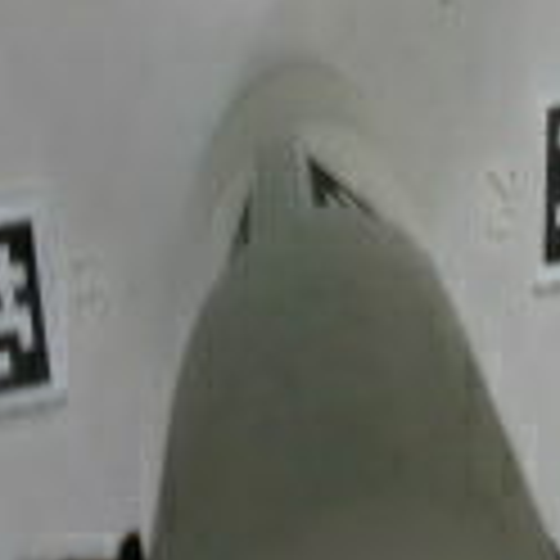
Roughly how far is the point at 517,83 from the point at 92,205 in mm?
87

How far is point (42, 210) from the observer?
0.466ft

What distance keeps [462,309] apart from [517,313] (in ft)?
0.040

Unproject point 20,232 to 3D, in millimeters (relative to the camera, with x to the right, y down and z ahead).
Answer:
(-51, -5, 143)

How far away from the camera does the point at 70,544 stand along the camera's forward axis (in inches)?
6.19

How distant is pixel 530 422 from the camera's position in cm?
15.9

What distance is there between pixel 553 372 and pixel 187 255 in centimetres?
8.1

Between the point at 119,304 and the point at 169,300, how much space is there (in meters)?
0.010

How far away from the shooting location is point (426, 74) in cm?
14.3

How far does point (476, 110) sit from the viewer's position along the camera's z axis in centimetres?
14.5

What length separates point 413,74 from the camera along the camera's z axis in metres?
0.143

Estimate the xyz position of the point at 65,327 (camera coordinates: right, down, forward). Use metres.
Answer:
(-0.044, 0.005, 0.147)

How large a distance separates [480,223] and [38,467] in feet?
0.322

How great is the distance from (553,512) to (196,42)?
0.100m

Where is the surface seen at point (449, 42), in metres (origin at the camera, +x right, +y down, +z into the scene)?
(0.034, -0.027, 0.142)

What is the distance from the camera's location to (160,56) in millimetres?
138

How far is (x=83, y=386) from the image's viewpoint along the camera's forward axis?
150mm

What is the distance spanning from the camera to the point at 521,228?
5.95 inches
